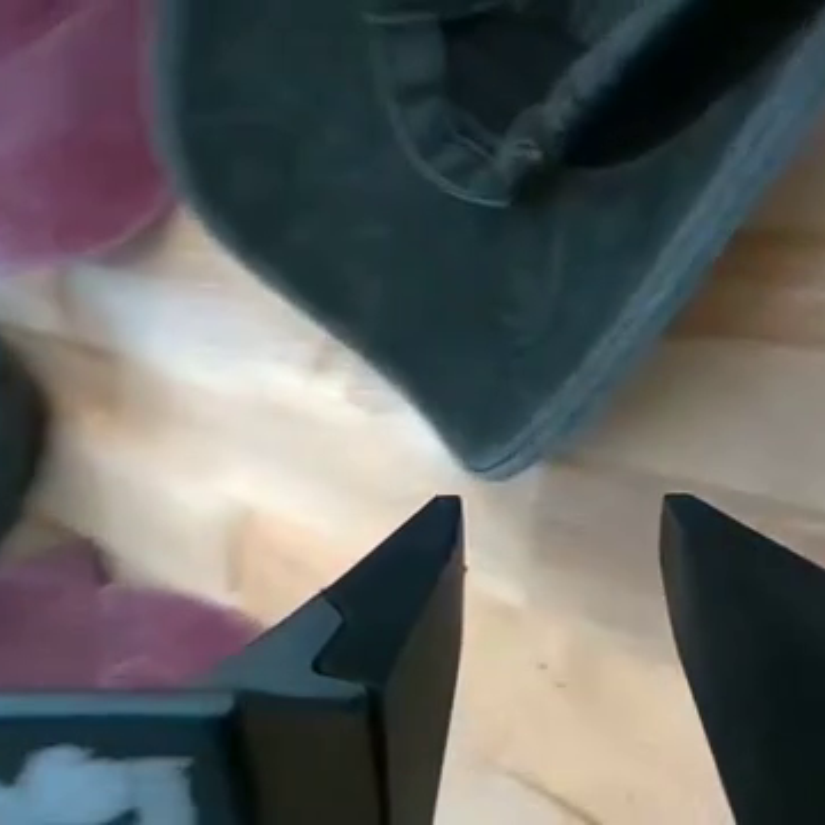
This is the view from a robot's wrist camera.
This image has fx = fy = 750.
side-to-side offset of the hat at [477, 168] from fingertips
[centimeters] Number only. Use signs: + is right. -2
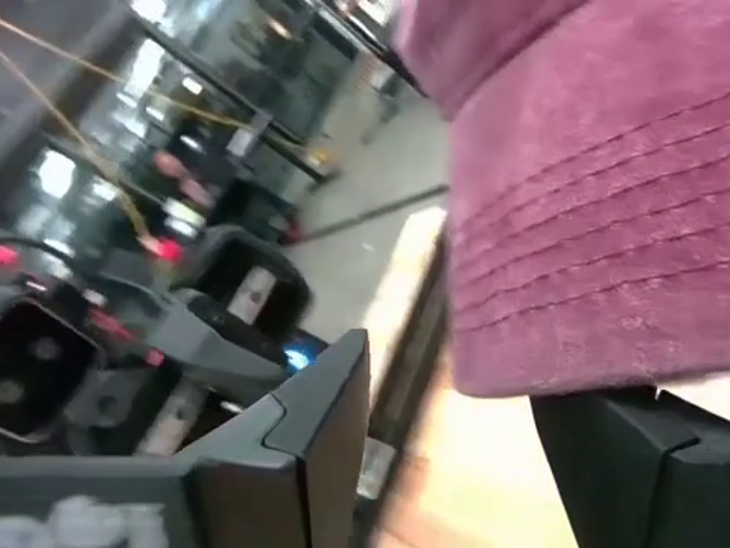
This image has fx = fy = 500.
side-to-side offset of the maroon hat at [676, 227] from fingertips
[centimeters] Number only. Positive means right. 3
